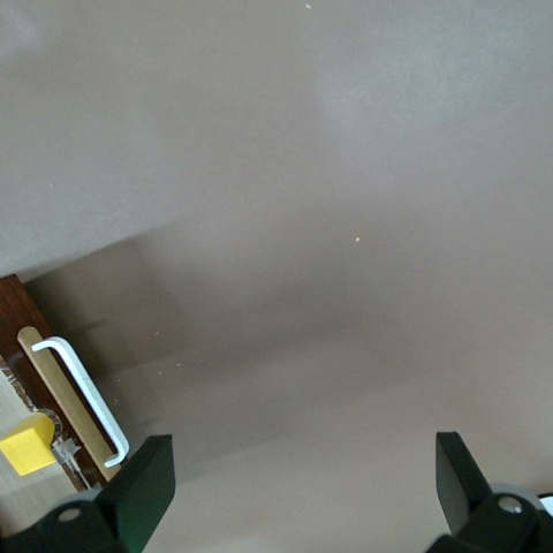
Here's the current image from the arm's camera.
Operator: From the jaws, how far left or right is the handle located at (53, 342) in centimetres? Round it.
Robot: Estimate: 29 cm to the left.
Operator: How far must you still advance to be level with the handle located at (53, 342) in centimetres? Round it.
Robot: Close to 31 cm.
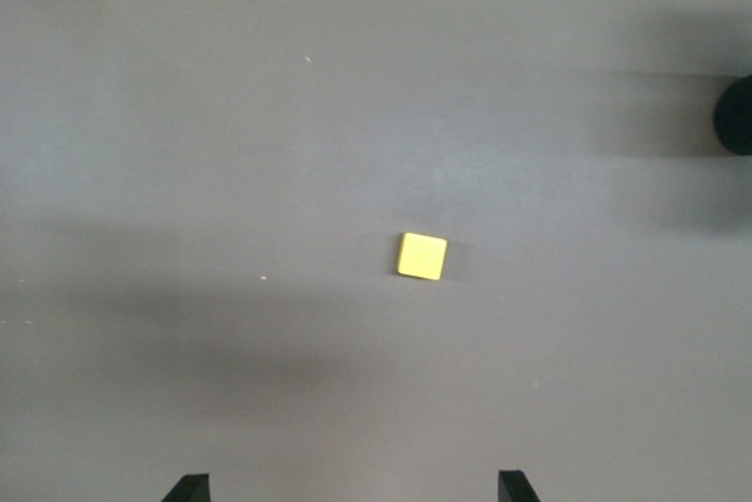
Operator: From the jaws, how far left or right is the yellow block located at (422, 256) in centimetres? Round it.
Robot: Estimate: 6 cm to the right.
Operator: How far must you still advance to be level with the yellow block located at (422, 256) in centimetres? Round it.
Robot: Close to 43 cm.
